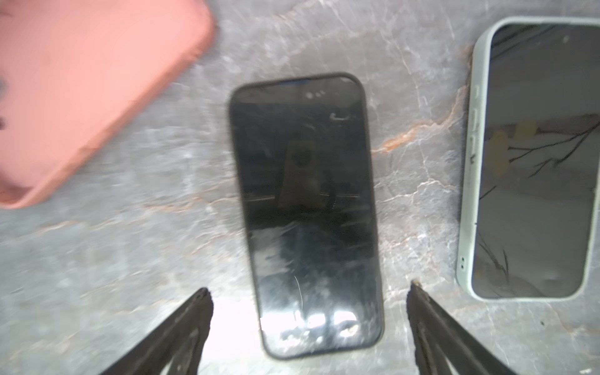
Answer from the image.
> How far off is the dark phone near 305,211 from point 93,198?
4.8 inches.
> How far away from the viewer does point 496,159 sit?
4.7 inches.
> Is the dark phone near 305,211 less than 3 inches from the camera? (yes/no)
No.
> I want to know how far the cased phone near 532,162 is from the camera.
4.7 inches.
